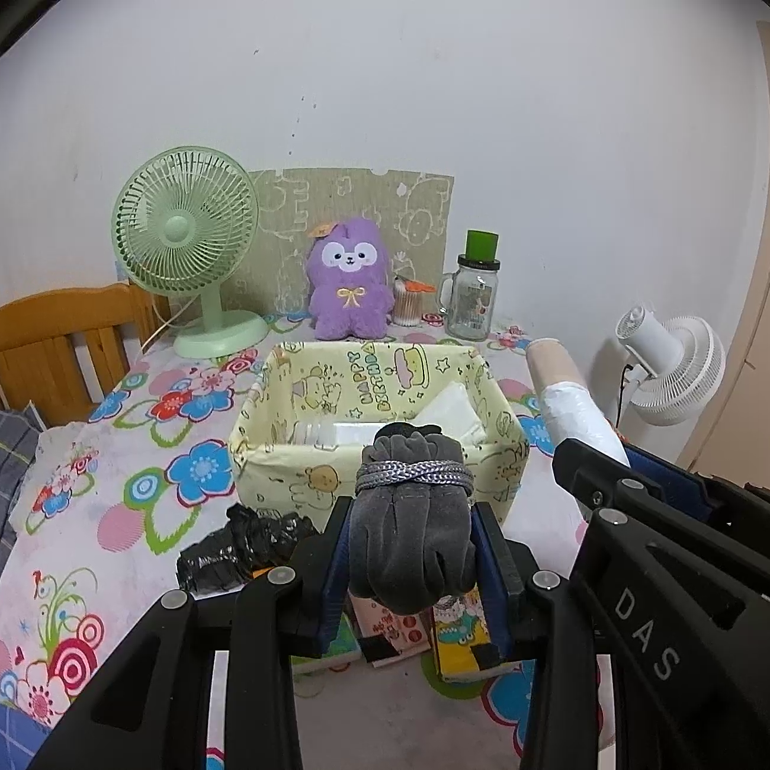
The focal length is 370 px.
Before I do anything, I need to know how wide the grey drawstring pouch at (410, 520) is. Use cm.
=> 3.5 cm
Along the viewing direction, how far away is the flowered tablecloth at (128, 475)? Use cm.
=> 29.1 cm
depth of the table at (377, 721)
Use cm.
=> 15.9 cm
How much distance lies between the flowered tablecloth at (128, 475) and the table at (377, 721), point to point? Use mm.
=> 326 mm
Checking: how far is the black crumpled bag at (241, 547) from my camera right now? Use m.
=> 0.215 m
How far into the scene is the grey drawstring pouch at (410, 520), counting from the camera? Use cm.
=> 10.1 cm
